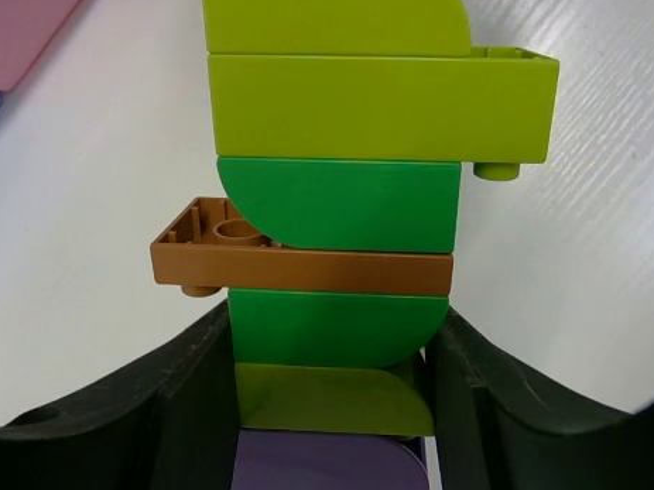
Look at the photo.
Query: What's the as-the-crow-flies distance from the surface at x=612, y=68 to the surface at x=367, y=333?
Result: 6.0 inches.
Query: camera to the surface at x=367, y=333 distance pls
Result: 4.8 inches.
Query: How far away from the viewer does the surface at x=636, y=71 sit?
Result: 7.8 inches.
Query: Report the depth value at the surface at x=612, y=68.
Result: 7.9 inches.
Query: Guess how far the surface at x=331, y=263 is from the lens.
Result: 4.5 inches.
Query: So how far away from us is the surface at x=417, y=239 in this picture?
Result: 4.4 inches.
